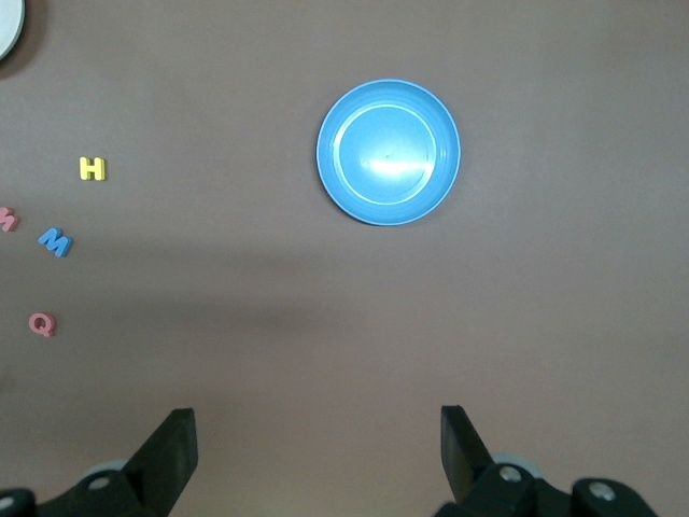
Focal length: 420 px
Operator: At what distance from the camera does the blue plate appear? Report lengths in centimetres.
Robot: The blue plate sits about 58.7 centimetres away.
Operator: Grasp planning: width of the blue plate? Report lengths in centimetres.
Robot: Best guess: 19.7 centimetres.
